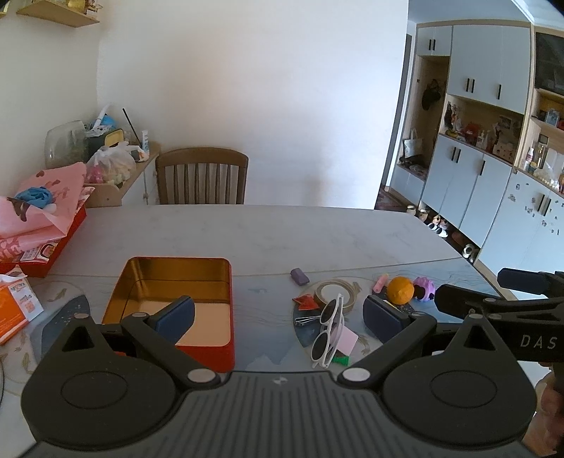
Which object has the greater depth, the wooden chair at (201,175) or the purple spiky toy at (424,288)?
The wooden chair sits farther back.
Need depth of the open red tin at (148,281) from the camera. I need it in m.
The depth is 0.434 m.
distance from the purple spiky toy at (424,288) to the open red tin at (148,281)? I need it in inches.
It's about 20.5 in.
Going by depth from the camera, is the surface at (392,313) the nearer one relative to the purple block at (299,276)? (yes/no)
Yes
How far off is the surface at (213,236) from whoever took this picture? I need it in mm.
605 mm or so.
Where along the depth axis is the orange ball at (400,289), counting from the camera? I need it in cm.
The orange ball at (400,289) sits about 44.1 cm away.
